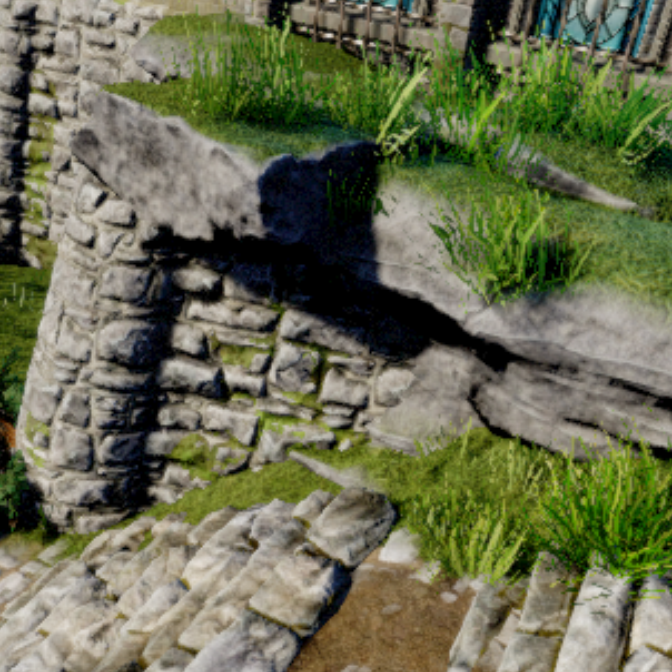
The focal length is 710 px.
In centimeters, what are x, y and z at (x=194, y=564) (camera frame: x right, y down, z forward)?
(-115, 188, 563)

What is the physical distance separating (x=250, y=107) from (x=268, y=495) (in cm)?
336

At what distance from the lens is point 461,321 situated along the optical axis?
553 cm

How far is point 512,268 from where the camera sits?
197 inches

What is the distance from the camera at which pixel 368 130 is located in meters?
6.61

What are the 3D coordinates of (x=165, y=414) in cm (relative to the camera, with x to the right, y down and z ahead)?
(-168, 83, 715)

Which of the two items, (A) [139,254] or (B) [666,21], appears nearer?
(A) [139,254]

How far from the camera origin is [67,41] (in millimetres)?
12799

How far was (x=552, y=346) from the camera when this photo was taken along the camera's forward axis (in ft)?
16.5

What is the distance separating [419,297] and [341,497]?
1729 millimetres

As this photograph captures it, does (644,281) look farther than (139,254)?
No

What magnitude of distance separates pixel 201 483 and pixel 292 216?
3.10m

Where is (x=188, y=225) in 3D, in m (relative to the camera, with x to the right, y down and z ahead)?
(-1.19, -0.84, 6.11)

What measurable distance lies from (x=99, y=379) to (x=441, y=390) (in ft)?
10.7

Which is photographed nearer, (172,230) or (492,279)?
(492,279)

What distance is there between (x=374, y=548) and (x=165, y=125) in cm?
351

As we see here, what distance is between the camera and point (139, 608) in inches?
213

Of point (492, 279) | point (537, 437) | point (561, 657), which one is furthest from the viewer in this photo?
point (537, 437)

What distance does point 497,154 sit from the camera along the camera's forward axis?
655 cm

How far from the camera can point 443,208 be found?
5.78 m

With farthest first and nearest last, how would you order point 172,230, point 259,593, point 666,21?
point 666,21
point 172,230
point 259,593

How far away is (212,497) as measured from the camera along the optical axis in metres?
7.10

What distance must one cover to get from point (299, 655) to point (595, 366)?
110 inches
